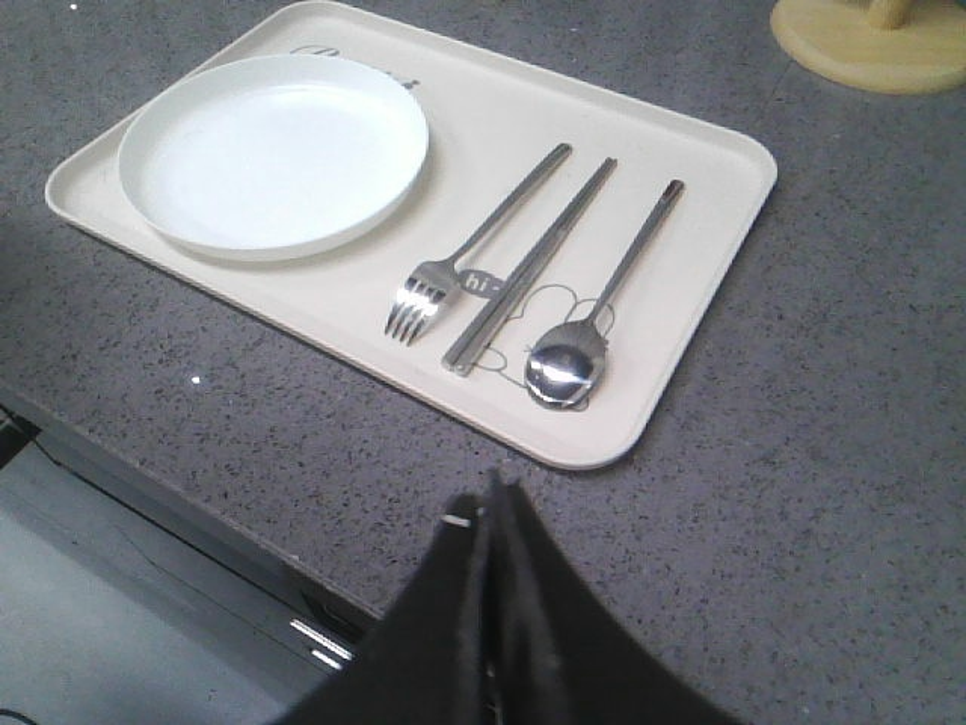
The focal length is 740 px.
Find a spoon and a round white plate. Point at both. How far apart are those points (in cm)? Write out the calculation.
Spoon: pixel (568, 358), depth ≈ 37.0 cm
Round white plate: pixel (269, 157), depth ≈ 47.1 cm
Gap across the image ≈ 21.6 cm
Depth gap = 47.1 - 37.0 = 10.1 cm
Straight-line distance = sqrt(gap across the image^2 + depth gap^2) = sqrt(21.6^2 + 10.1^2) = 23.8 cm
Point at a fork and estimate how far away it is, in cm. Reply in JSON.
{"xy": [427, 287], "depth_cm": 39.2}
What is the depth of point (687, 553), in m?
0.321
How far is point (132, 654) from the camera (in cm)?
111.6
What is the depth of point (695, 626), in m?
0.303
